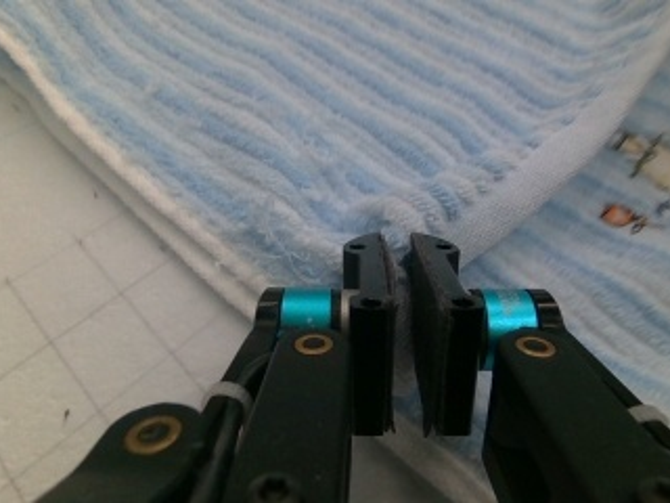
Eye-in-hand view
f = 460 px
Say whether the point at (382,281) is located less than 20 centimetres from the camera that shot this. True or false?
True

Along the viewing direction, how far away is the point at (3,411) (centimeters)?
10.6

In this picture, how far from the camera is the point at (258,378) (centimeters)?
7.0

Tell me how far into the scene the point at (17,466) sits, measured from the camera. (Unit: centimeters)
10.0

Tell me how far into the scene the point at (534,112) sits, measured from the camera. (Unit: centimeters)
16.2

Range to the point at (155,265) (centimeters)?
12.9

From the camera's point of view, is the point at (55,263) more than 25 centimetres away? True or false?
False

